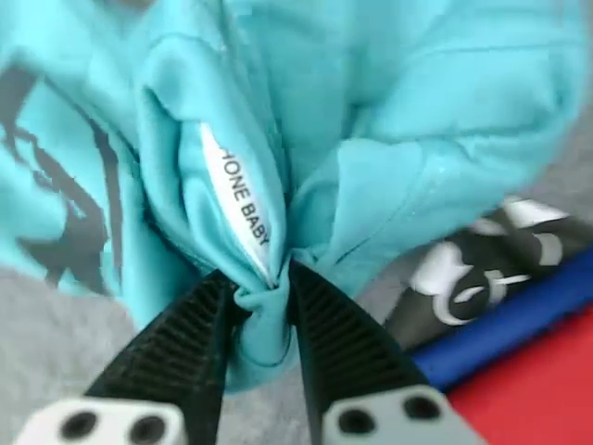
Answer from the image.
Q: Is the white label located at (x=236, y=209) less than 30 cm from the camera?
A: yep
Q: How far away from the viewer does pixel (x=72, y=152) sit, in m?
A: 0.140 m
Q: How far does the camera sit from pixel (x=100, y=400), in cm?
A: 7.8 cm
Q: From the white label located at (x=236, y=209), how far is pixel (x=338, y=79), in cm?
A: 5.4 cm
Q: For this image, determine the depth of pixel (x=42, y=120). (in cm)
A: 13.8 cm
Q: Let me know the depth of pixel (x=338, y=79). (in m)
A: 0.136 m
